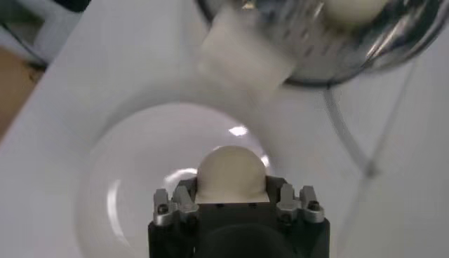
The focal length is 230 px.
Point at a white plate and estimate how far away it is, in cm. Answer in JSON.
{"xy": [149, 154], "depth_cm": 37.1}
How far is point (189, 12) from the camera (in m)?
0.398
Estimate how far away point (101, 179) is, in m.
0.349
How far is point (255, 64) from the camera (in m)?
0.218
